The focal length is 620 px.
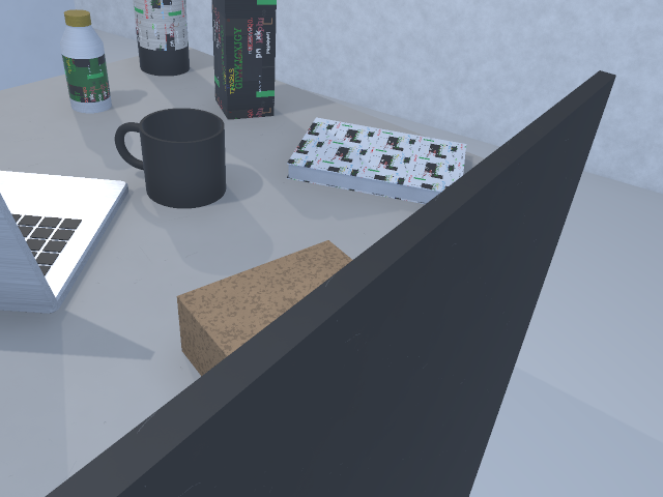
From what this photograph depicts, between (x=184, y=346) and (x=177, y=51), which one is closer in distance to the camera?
(x=184, y=346)

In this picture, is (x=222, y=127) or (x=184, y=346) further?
(x=222, y=127)

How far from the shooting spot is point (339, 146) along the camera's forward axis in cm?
78.1

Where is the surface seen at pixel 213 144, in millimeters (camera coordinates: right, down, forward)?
(-122, -109, 652)

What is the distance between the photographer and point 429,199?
2.360 feet

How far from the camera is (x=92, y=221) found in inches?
24.55

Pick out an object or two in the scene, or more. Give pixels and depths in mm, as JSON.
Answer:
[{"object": "book", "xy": [376, 161], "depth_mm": 757}, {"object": "bottle", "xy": [84, 64], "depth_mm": 810}, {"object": "mug", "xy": [179, 163], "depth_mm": 643}]

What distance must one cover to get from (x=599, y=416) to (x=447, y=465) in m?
1.045

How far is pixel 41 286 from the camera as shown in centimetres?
49.7

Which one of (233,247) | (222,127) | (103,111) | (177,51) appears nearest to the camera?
(233,247)

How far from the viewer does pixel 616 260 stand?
230.1cm

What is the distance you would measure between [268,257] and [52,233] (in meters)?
0.204

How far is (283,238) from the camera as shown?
0.644 m

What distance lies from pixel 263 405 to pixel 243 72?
624 mm

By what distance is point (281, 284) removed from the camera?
0.490 meters

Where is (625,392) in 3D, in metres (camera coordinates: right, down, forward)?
(0.855, 0.421, 1.747)

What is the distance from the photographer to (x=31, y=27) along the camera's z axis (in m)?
1.214

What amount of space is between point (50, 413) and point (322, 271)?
22.2 centimetres
